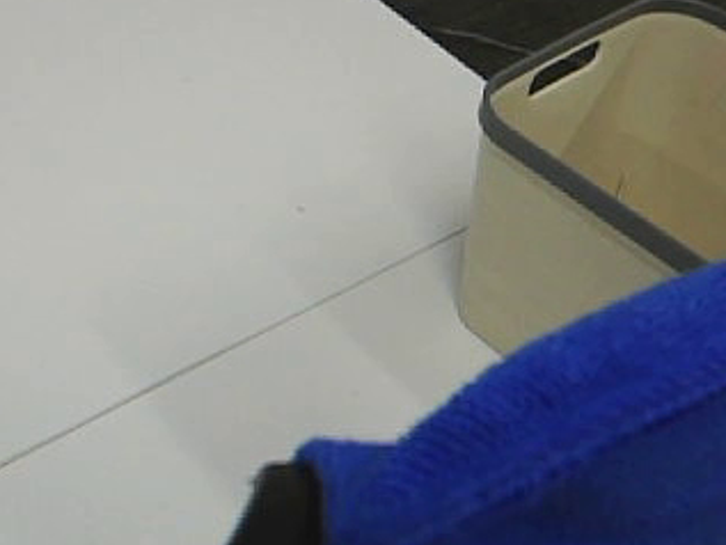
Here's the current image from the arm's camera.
From where the picture was taken, the spot at (147, 53) is about 1.122 metres away.
The camera is separated from the spot at (681, 207) by 0.897 metres.
The scene depth at the spot at (5, 456) is 0.777 metres.
The range from the camera to the spot at (221, 154) is 1.029 metres.
